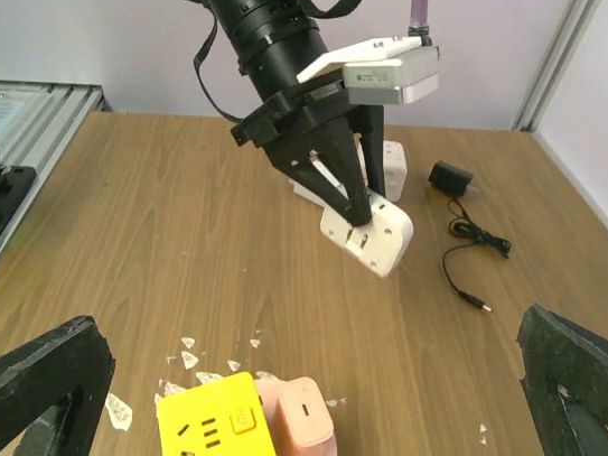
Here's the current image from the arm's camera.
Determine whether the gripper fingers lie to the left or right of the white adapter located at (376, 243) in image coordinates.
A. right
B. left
B
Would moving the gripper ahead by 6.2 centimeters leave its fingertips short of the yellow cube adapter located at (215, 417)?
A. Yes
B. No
A
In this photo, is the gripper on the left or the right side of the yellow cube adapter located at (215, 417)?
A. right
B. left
A
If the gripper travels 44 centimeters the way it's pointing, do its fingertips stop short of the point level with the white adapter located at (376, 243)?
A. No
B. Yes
A
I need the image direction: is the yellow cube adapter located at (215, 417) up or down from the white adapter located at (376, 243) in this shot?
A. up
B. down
B
